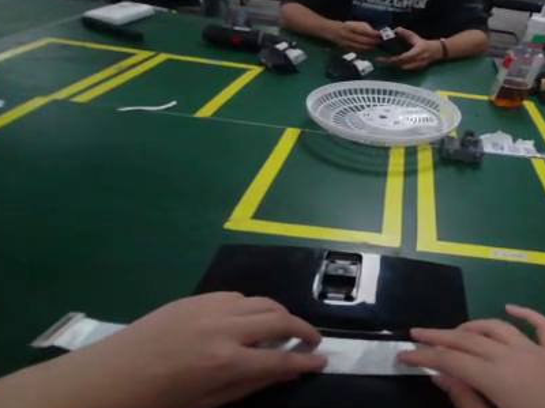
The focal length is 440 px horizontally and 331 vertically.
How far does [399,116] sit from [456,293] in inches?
14.58

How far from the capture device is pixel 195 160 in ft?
2.011

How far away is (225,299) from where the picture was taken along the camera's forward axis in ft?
1.075

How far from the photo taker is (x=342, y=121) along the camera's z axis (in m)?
0.602

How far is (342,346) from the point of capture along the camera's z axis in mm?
331

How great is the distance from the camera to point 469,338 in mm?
294

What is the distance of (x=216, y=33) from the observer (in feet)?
2.974

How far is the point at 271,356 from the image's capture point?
0.946 feet

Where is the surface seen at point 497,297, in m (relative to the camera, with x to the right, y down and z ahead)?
(0.198, 0.112, 0.362)

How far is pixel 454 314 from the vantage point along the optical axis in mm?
347

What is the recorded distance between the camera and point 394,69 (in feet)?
2.686

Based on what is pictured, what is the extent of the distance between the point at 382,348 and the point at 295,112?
481 millimetres

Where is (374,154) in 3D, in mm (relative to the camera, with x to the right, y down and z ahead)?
(140, -90, 581)

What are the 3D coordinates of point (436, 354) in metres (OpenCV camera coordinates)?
(0.111, 0.136, 0.291)
